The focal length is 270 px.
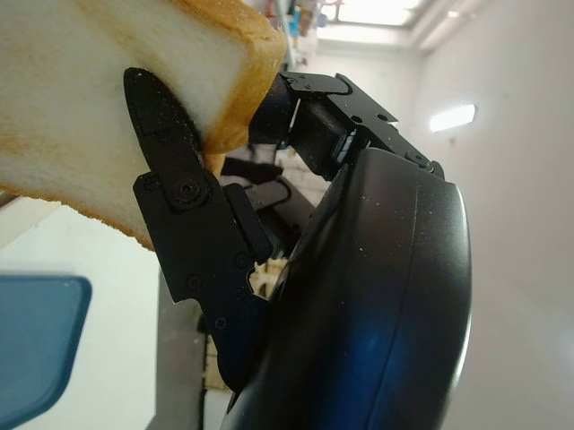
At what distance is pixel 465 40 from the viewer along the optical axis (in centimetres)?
307.7

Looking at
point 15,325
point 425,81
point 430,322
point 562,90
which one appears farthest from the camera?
point 425,81

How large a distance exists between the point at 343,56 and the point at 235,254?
4864 millimetres

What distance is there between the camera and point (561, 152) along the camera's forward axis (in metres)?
1.86

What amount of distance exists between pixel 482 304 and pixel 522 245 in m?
0.70

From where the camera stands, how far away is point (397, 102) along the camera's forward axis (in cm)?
413.6

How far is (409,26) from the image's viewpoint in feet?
12.89

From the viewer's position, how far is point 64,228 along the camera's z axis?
34.0 cm

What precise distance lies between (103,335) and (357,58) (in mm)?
4741

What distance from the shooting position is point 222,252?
0.238 ft

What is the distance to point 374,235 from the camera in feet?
0.20

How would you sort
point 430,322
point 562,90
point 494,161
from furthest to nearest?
point 494,161 > point 562,90 > point 430,322

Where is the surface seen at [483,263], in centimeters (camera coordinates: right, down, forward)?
(191.5, 49.1, 251.8)

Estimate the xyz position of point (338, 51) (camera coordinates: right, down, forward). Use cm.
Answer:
(91.3, -247.9, 417.3)

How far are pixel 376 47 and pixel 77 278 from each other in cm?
483.1

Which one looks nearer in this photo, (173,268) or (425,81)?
(173,268)

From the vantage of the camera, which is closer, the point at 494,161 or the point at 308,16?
the point at 308,16

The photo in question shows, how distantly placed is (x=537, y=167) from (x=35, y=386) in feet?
9.63

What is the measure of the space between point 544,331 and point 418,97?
339.8 centimetres

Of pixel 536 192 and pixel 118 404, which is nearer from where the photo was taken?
pixel 118 404

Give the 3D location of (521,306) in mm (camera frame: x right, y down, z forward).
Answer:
(1893, 747, 2076)

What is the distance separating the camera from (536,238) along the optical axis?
2.01 meters

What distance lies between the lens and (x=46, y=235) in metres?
0.32
